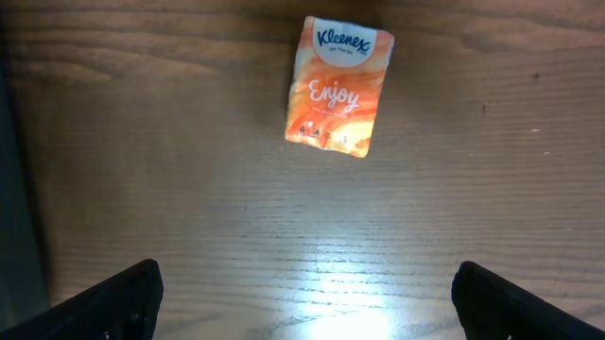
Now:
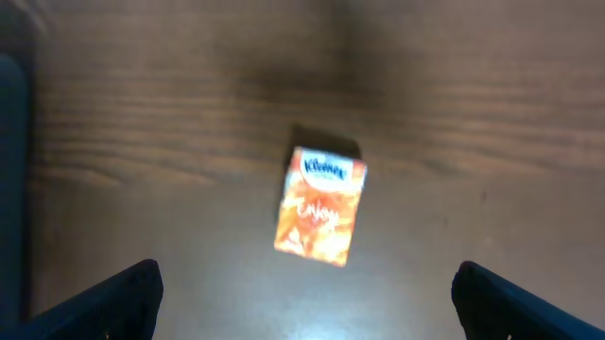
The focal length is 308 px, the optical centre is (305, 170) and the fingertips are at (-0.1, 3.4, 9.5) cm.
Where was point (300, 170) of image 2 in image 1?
[312, 44]
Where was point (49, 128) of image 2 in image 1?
[19, 14]
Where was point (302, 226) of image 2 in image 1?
[316, 112]
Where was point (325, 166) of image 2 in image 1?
[343, 38]
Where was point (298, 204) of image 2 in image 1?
[311, 86]
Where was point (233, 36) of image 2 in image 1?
out of view
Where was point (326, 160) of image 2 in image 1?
[344, 30]
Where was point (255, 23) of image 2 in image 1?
out of view
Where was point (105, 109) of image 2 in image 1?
out of view
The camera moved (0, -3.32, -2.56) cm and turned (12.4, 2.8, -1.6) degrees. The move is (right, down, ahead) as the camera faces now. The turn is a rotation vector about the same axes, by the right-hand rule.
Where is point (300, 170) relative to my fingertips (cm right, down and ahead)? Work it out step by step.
Same point in image 1: (312, 44)
Lens distortion: small
Corrected for the turn = (312, 44) rotated by (-12.4, -2.8, 1.6) degrees = (299, 117)
Parallax in y = 117 − 170 = -53 px
Pixels from centre = 117 − 170 = -53 px
Depth = (focal length × move down − pixels from centre × move ahead) ÷ parallax = (308 × (-3.32) − (-53) × (-2.56)) ÷ (-53) = (-1022.56 − 135.68) ÷ (-53) = -1158.24 ÷ (-53) = 21.9 cm
Right of the camera = (x − centre x) × depth ÷ focal length = (300 − 305) × 21.9 ÷ 308 = -0.4 cm
Down from the camera = (y − centre y) × depth ÷ focal length = (170 − 170) × 21.9 ÷ 308 = 0.0 cm
From the fingertips = (right, down, depth) − fingertips = (-0.4, 0.0, 21.9) − (-0.1, 3.4, 9.5) = (-0.3, -3.4, 12.4) cm
Is that point where the fingertips would close? no
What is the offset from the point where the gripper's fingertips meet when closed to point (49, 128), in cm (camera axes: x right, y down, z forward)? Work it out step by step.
Same point in image 1: (19, 14)
Lens distortion: small
Corrected for the turn = (19, 14) rotated by (-12.4, -2.8, 1.6) degrees = (19, 78)
Parallax in y = 78 − 128 = -50 px
Pixels from centre = 78 − 170 = -92 px
Depth = (focal length × move down − pixels from centre × move ahead) ÷ parallax = (308 × (-3.32) − (-92) × (-2.56)) ÷ (-50) = (-1022.56 − 235.52) ÷ (-50) = -1258.08 ÷ (-50) = 25.2 cm
Right of the camera ≈ -21.3 cm
Down from the camera ≈ -3.5 cm
From the fingertips = (right, down, depth) − fingertips = (-21.3, -3.5, 25.2) − (-0.1, 3.4, 9.5) = (-21.2, -6.9, 15.7) cm
Is that point where the fingertips would close? no
